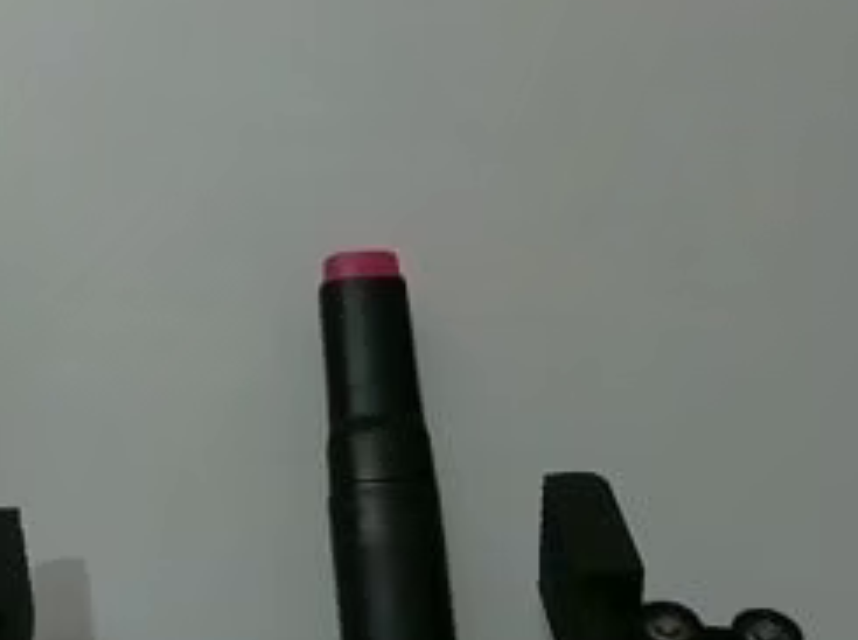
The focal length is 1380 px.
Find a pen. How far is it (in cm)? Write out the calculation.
Position in the image: (383, 501)
Edge pixels: (334, 546), (442, 534)
Size in pixels = sqrt((442 - 334)^2 + (546 - 534)^2) = 109 px
Actual size ≈ 1.5 cm
Distance = focal length * actual size / size in pixels = 1380 * 1.5 / 109 = 19.0 cm
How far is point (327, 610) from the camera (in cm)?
20.4
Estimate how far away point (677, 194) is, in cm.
23.4
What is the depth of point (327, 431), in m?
0.216
